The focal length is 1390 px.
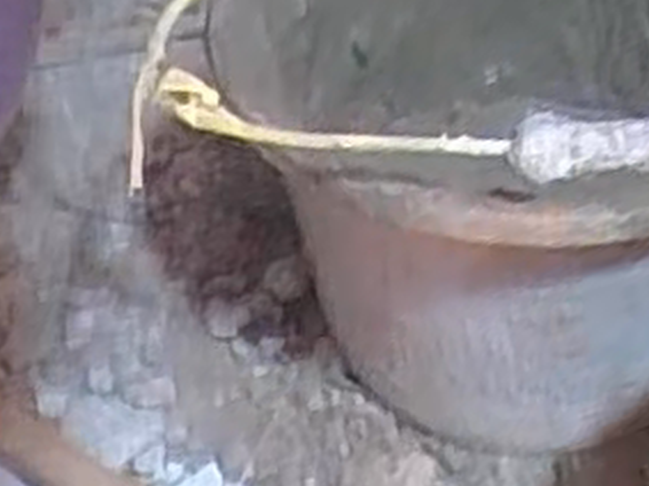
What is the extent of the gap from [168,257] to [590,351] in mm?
251

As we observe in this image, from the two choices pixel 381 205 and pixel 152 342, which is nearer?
pixel 381 205

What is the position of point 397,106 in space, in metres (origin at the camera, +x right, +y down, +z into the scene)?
(0.037, -0.069, 0.703)

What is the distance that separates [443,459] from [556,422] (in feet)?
0.18

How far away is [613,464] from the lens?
0.62 metres

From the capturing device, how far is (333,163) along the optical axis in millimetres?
483

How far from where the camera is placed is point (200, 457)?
0.62 meters

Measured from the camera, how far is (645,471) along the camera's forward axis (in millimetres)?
620

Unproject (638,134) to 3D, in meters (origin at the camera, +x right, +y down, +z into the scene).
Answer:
(0.104, -0.036, 0.456)

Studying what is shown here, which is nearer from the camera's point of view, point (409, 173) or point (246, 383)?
point (409, 173)

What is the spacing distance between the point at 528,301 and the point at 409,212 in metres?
0.08

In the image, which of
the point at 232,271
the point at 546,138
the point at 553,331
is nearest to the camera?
the point at 546,138

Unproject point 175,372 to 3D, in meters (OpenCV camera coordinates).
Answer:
(-0.070, 0.061, 0.656)

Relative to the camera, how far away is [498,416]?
1.971 ft

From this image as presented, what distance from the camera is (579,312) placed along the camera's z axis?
528 millimetres

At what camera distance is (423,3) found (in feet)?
2.25

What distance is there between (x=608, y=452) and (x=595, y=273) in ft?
0.48

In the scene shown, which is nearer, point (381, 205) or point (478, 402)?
point (381, 205)

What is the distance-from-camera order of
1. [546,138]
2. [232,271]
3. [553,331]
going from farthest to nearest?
[232,271] → [553,331] → [546,138]

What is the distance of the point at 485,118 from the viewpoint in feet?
2.35

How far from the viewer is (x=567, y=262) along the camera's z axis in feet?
1.67

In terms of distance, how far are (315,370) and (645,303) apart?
18.4 centimetres

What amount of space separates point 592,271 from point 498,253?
3.7 centimetres
